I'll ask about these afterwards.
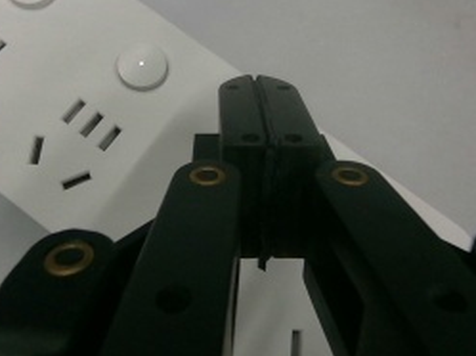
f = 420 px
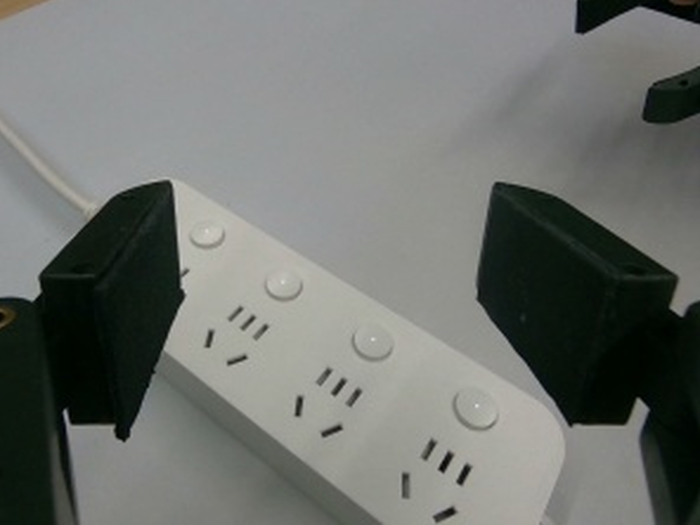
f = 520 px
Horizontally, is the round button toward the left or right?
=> Right.
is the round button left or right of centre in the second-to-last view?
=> Left.
